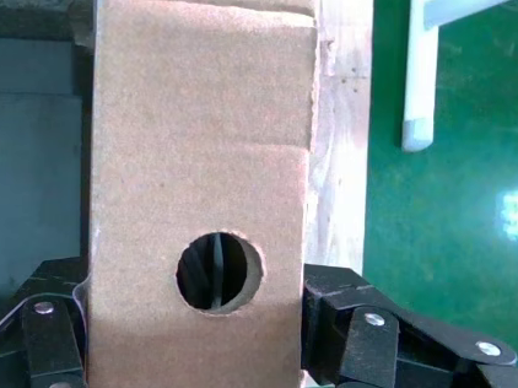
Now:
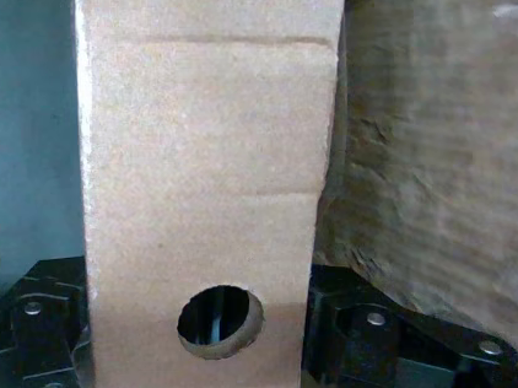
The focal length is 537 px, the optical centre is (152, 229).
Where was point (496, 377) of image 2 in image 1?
on the gripper
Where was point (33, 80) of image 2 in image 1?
[46, 163]
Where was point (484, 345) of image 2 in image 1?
on the gripper
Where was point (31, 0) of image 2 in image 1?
[48, 116]
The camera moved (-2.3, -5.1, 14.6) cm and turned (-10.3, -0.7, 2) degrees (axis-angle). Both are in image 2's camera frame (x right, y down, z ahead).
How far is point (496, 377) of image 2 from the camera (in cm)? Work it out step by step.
Same point in image 1: it moves with the camera, so can't triangulate
Depth ~ 9.7 cm
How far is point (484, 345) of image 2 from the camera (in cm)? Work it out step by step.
Same point in image 1: it moves with the camera, so can't triangulate
Depth ~ 10.6 cm
